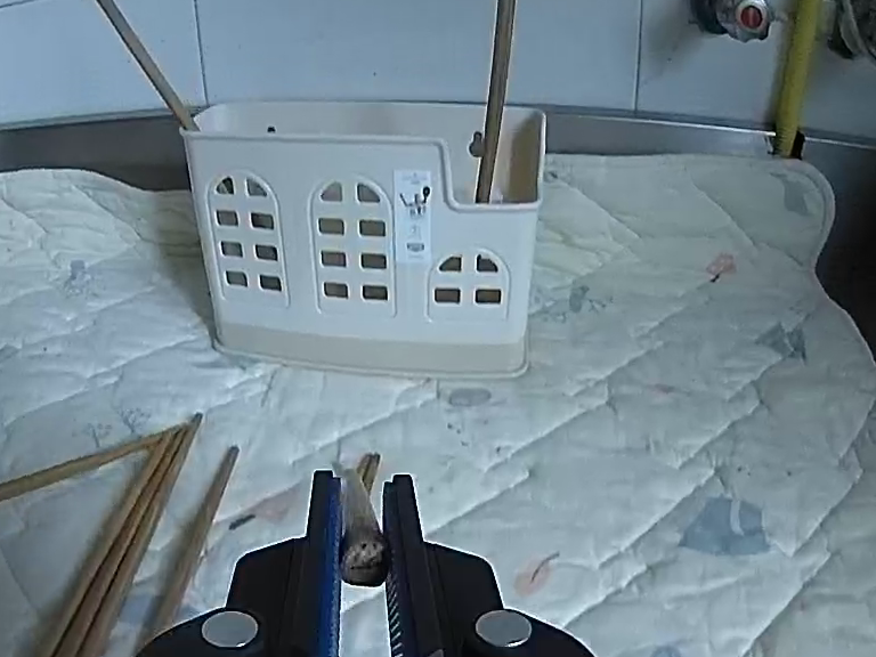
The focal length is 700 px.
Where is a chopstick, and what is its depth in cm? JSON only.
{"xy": [116, 18], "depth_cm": 32.4}
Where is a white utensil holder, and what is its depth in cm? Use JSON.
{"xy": [351, 250], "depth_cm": 37.5}
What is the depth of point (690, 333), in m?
0.422
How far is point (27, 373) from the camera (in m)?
0.423
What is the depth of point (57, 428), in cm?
37.5
